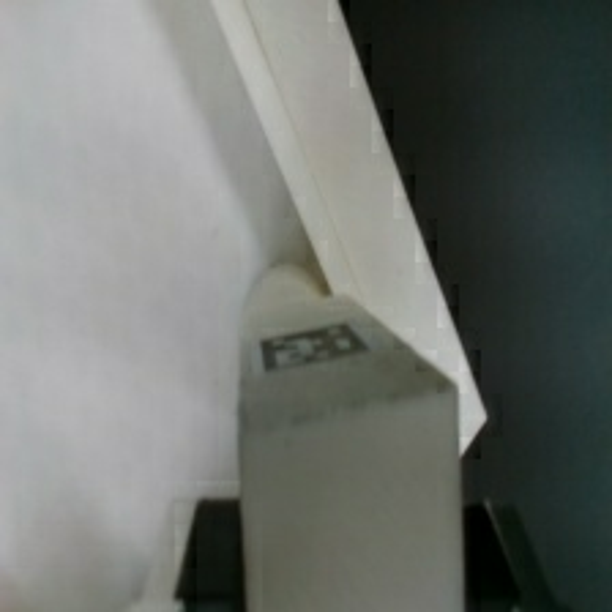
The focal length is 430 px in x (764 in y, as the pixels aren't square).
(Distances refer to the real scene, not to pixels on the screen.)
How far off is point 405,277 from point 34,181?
114 mm

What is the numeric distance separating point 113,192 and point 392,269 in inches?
3.45

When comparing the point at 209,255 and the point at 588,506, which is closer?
the point at 209,255

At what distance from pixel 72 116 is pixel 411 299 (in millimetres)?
107

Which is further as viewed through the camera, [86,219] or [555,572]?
[555,572]

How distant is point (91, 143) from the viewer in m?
0.13

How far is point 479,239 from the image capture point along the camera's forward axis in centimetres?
16.2

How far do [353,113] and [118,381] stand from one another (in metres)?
0.09

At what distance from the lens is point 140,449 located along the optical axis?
14.8cm

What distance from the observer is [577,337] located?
0.17m

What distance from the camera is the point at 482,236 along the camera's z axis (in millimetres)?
162

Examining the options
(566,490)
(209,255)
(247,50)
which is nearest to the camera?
(247,50)

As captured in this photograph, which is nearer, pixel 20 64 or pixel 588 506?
pixel 20 64

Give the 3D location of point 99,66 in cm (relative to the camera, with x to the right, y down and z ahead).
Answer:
(-6.3, -4.0, 13.0)

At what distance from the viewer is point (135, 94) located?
0.13 metres

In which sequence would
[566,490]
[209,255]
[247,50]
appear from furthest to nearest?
1. [566,490]
2. [209,255]
3. [247,50]

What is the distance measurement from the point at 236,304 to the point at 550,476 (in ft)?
0.45

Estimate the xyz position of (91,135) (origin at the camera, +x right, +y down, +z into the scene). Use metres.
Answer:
(-0.067, -0.029, 0.133)

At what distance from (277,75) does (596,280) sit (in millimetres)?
139

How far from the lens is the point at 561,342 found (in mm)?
174

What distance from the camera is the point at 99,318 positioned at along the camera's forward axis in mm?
140

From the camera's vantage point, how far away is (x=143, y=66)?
0.13 metres

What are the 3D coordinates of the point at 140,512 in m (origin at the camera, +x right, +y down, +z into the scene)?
(-0.059, 0.042, 0.151)
